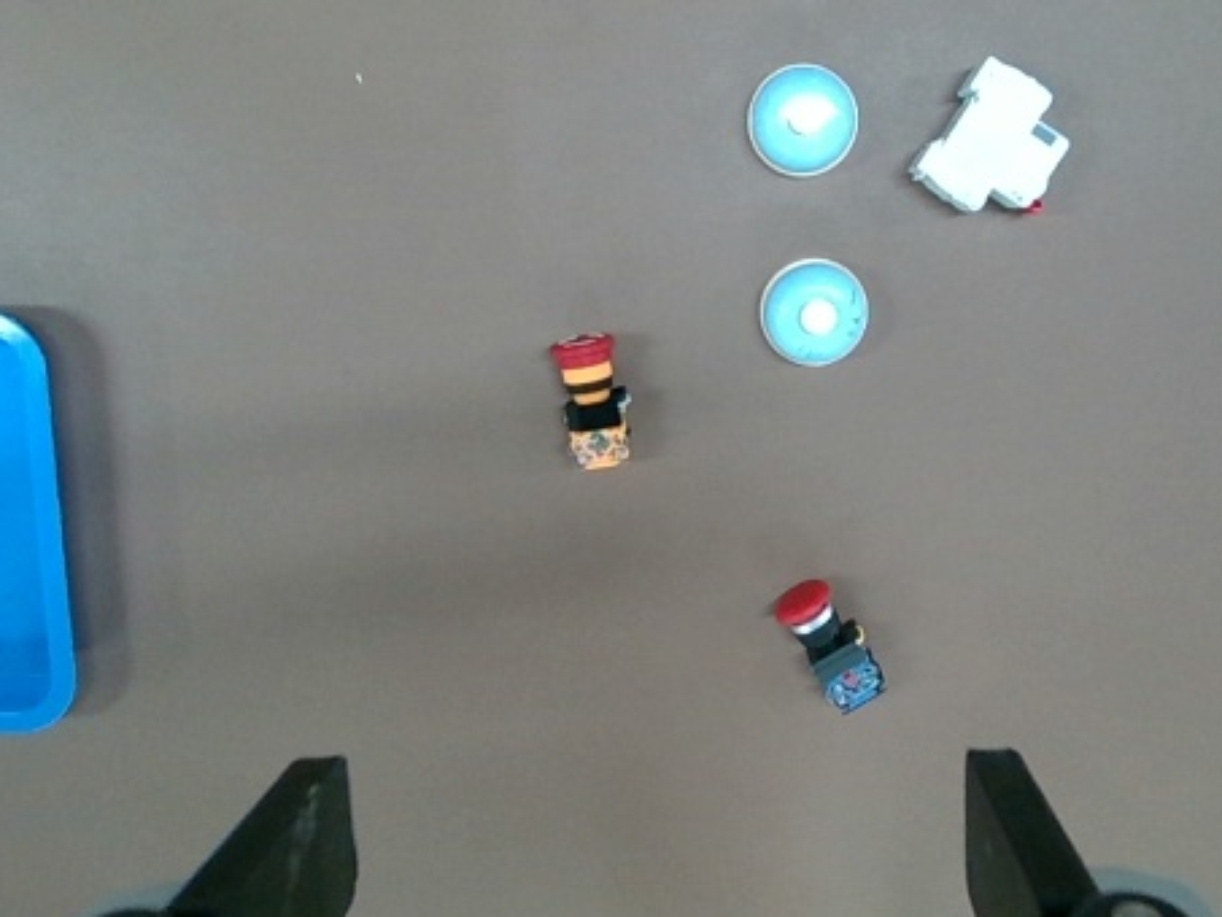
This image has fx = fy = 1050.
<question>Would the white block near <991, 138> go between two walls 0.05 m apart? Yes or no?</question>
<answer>No</answer>
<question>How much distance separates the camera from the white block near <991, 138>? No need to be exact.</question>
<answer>Roughly 0.58 m.</answer>
